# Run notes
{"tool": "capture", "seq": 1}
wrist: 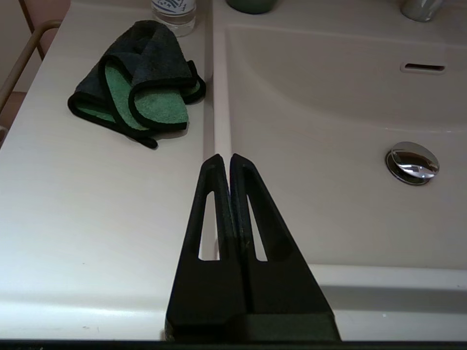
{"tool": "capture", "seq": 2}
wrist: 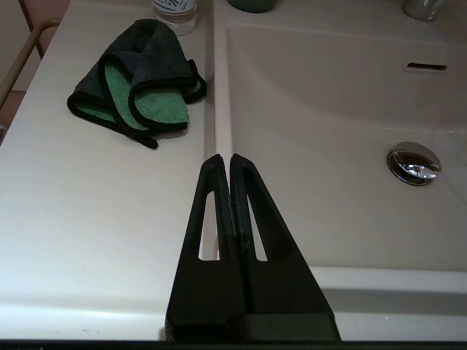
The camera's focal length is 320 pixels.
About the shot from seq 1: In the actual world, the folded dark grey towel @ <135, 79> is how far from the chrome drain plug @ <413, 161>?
Around 39.3 centimeters, point to point.
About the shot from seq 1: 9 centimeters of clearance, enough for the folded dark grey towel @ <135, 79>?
No.
